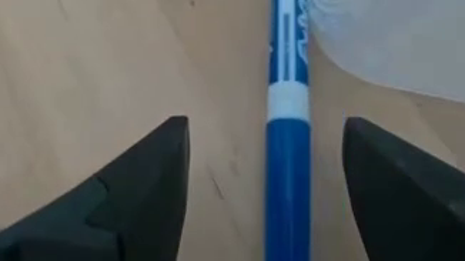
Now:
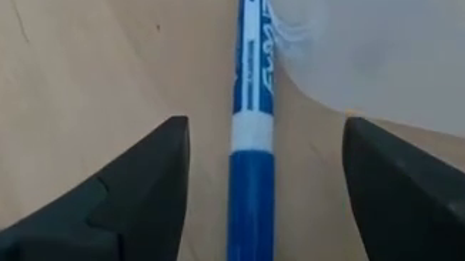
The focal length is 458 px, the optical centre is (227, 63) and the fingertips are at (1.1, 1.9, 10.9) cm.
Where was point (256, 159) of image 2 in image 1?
[292, 128]
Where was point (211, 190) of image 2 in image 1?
[249, 157]
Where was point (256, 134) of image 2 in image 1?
[292, 103]
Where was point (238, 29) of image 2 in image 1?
[273, 3]
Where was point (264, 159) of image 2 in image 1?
[300, 127]
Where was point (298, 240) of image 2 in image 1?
[334, 206]
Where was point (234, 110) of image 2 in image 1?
[270, 80]
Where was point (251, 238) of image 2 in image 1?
[287, 207]
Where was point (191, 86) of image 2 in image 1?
[227, 59]
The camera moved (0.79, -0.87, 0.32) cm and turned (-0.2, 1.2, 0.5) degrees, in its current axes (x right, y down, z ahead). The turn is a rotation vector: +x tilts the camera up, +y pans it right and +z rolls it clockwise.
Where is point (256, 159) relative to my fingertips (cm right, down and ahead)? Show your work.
Same point in image 1: (292, 128)
Lens distortion: small
With the camera's turn undone = (292, 128) rotated by (0.2, -1.2, -0.5) degrees = (283, 126)
Parallax in y = 126 - 159 = -33 px
Pixels from centre = 126 - 63 = 63 px
Depth = (focal length * move down - pixels from centre * move ahead) / parallax = (458 * (-0.87) - 63 * 0.32) / (-33) = (-398.46 - 20.16) / (-33) = -418.62 / (-33) = 12.7 cm
Right of the camera = (x - centre x) * depth / focal length = (256 - 227) * 12.7 / 458 = 0.8 cm
Down from the camera = (y - centre y) * depth / focal length = (159 - 63) * 12.7 / 458 = 2.7 cm
From the fingertips = (right, down, depth) - fingertips = (0.8, 2.7, 12.7) - (1.1, 1.9, 10.9) = (-0.3, 0.8, 1.8) cm
Between the fingers? maybe
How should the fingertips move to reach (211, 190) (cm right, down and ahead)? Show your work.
Same point in image 1: (249, 157)
Lens distortion: small
With the camera's turn undone = (249, 157) rotated by (0.2, -1.2, -0.5) degrees = (240, 155)
Parallax in y = 155 - 190 = -35 px
Pixels from centre = 155 - 63 = 92 px
Depth = (focal length * move down - pixels from centre * move ahead) / parallax = (458 * (-0.87) - 92 * 0.32) / (-35) = (-398.46 - 29.44) / (-35) = -427.9 / (-35) = 12.2 cm
Right of the camera = (x - centre x) * depth / focal length = (211 - 227) * 12.2 / 458 = -0.4 cm
Down from the camera = (y - centre y) * depth / focal length = (190 - 63) * 12.2 / 458 = 3.4 cm
From the fingertips = (right, down, depth) - fingertips = (-0.4, 3.4, 12.2) - (1.1, 1.9, 10.9) = (-1.5, 1.5, 1.3) cm
Between the fingers? no
